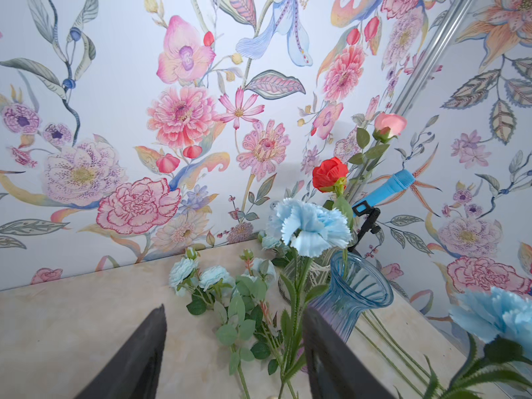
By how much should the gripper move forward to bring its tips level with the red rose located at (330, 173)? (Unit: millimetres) roughly 364 mm
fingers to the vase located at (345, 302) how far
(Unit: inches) roughly 12.9 in
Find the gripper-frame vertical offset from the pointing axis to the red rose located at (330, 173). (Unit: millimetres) 83 mm down
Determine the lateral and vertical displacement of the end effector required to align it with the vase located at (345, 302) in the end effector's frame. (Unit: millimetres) 173 mm right and 212 mm down
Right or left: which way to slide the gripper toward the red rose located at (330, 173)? right
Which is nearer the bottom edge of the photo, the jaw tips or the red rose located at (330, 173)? the jaw tips
